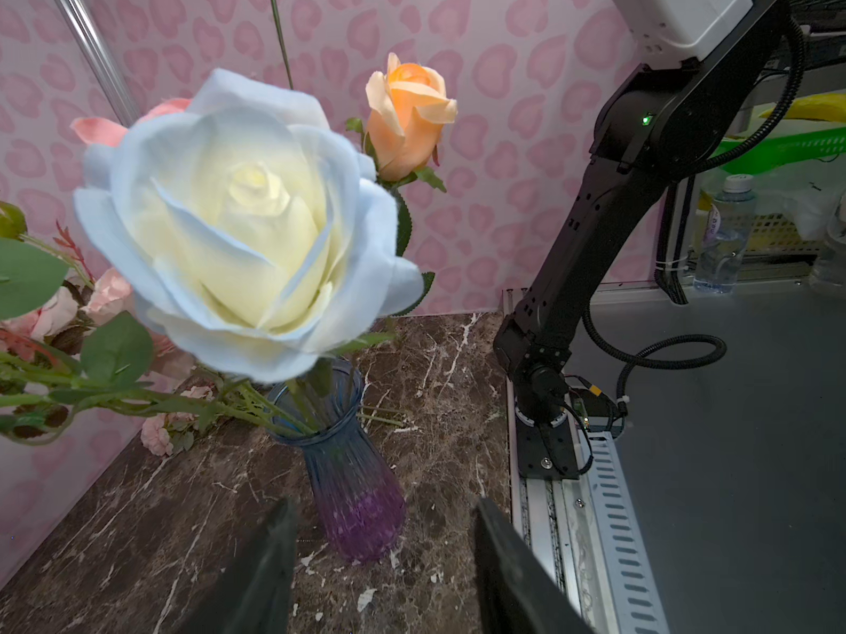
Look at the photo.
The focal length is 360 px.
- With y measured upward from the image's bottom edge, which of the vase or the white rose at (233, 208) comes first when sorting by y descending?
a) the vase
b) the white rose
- b) the white rose
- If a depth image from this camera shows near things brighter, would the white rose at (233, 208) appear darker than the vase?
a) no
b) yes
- a) no
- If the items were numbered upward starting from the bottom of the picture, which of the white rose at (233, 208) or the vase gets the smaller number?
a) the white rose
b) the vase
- b) the vase
